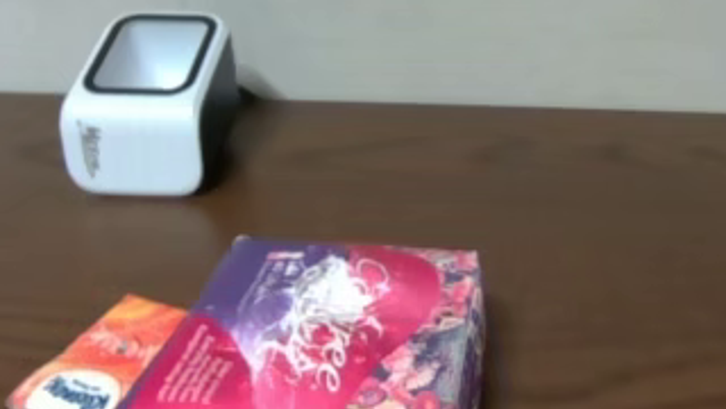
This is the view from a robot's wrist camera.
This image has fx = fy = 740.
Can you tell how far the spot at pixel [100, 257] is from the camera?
Around 17.3in.
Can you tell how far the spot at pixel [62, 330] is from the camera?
Around 15.2in.
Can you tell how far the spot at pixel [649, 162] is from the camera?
Around 19.3in.
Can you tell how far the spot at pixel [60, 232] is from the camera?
Around 18.4in.
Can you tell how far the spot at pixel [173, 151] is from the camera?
Around 18.6in.
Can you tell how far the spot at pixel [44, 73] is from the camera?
Around 25.4in.
